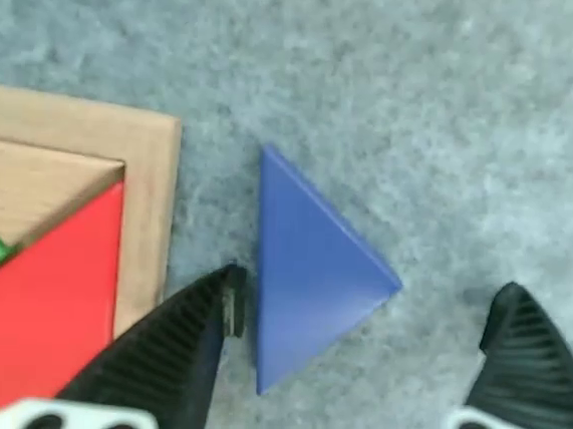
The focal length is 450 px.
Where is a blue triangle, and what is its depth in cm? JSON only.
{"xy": [324, 281], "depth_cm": 10.5}
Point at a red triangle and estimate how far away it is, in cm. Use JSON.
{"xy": [25, 329], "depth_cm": 11.1}
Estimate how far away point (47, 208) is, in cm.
10.2
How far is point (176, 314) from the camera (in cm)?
9.9
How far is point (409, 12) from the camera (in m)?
0.098
